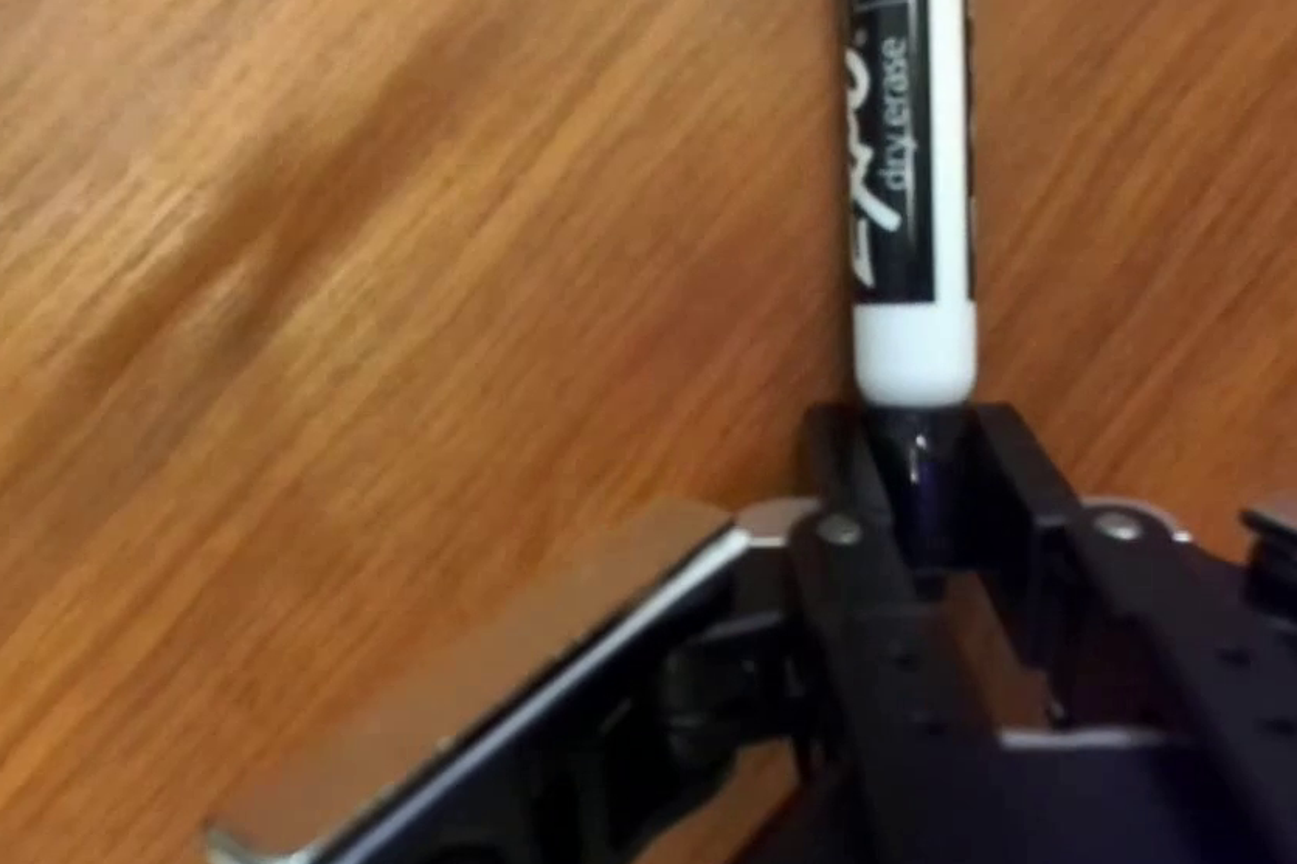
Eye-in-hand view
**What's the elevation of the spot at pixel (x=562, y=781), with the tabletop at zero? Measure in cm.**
6.7 centimeters

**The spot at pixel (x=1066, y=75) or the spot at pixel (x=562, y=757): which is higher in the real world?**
the spot at pixel (x=562, y=757)

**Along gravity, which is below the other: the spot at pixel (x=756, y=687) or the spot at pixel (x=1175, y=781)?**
the spot at pixel (x=756, y=687)

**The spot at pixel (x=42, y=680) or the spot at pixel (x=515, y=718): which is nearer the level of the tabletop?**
the spot at pixel (x=42, y=680)

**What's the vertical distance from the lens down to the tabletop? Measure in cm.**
16.6 centimeters

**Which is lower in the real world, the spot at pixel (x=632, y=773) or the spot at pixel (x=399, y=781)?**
the spot at pixel (x=632, y=773)

